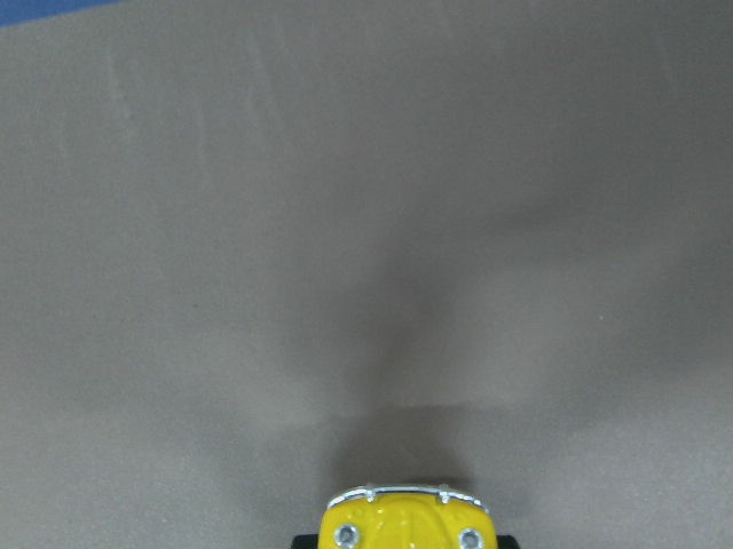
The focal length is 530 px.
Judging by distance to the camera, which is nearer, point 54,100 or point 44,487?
point 54,100

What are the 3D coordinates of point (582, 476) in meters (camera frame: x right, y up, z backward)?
(0.065, -0.060, -0.160)

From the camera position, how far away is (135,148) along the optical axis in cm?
14.4

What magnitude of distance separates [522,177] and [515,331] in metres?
0.043

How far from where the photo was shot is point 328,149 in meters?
0.143

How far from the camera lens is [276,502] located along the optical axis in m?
0.163

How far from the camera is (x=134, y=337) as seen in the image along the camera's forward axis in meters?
0.153

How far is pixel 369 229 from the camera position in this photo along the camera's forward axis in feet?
0.483

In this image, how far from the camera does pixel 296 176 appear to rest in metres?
0.145

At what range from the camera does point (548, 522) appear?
6.42 inches

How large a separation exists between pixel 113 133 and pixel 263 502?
0.116 meters

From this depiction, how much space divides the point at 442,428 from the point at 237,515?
0.226ft

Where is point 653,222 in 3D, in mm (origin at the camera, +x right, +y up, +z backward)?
(79, 15, -146)

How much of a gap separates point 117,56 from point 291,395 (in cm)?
10.4

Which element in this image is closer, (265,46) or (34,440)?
(265,46)

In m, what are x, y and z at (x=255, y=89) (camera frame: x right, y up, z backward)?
(-0.029, 0.050, -0.141)

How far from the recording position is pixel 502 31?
0.450 feet

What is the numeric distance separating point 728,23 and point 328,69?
10.4 cm

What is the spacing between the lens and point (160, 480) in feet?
0.531

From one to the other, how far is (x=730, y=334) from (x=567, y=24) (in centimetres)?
9.8
